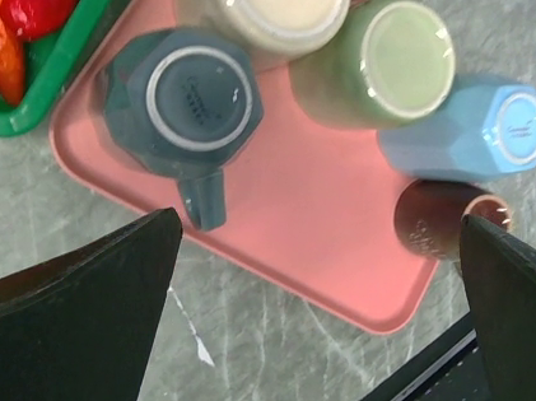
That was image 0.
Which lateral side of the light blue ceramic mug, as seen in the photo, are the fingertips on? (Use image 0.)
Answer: left
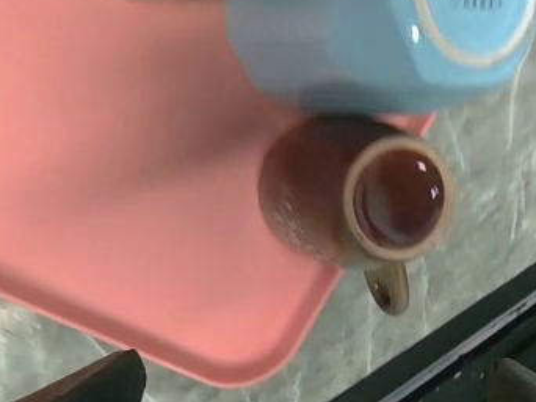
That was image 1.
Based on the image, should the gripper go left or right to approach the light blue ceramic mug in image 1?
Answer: right
